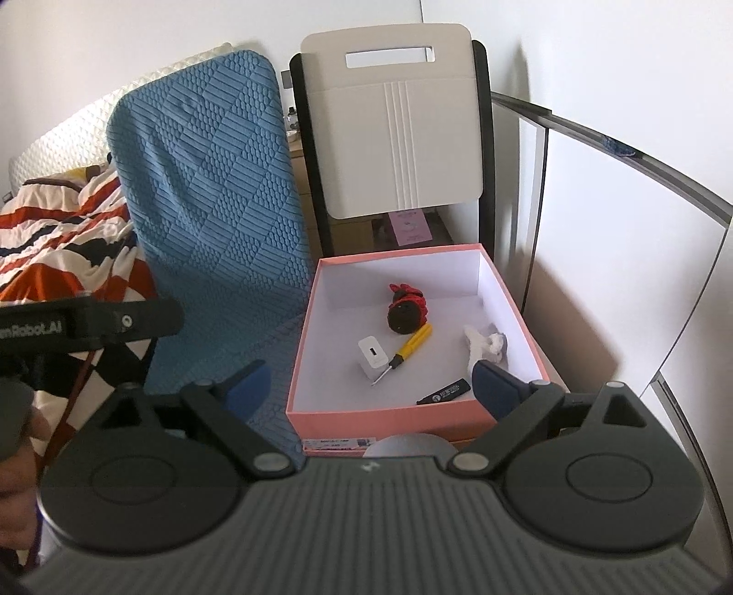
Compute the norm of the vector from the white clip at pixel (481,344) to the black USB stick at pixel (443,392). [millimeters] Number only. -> 99
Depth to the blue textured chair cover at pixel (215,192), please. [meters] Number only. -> 0.563
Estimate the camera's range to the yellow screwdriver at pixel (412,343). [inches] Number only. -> 22.1
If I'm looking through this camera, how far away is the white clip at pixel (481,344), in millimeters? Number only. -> 507
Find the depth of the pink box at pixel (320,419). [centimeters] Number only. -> 34.8
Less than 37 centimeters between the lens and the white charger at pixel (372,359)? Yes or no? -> No.
